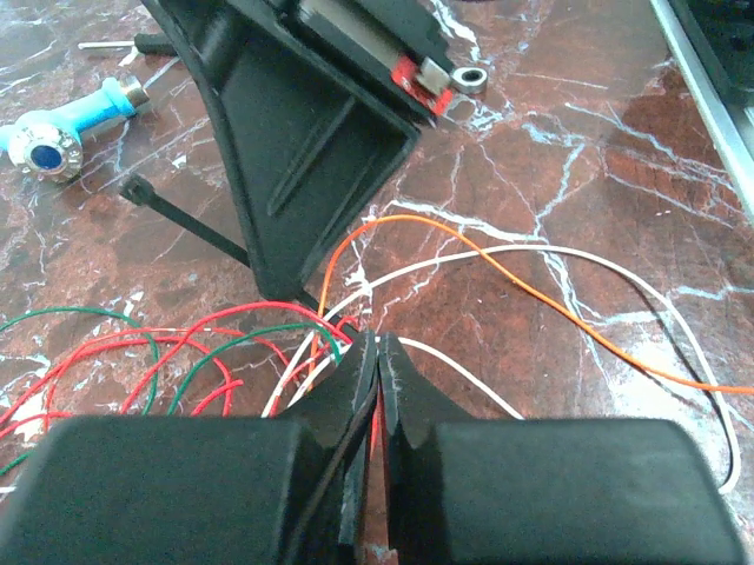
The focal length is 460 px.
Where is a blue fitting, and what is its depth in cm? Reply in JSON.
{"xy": [43, 141], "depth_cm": 27.9}
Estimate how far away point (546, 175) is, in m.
0.240
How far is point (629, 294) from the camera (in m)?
0.194
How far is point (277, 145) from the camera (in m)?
0.143
